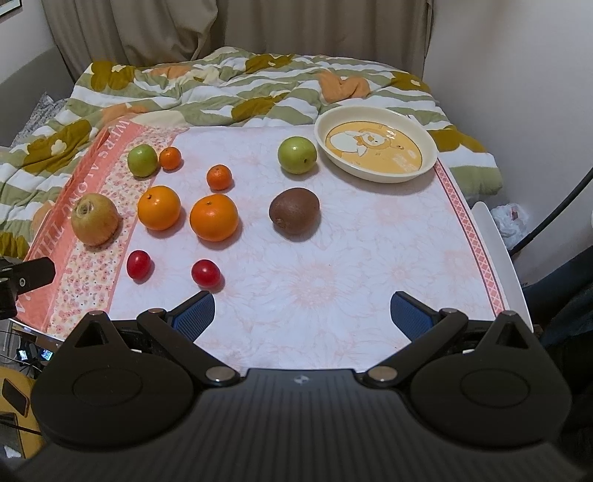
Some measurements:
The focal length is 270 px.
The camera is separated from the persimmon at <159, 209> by 30.3 centimetres.
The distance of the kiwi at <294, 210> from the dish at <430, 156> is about 25.0 centimetres.
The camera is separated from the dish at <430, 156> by 39.6 centimetres.
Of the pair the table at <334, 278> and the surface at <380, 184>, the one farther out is the surface at <380, 184>.
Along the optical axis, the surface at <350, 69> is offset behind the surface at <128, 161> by 72.3 centimetres.
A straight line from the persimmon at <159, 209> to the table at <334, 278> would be 22.0 centimetres long.
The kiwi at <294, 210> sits 30.7 centimetres from the camera.
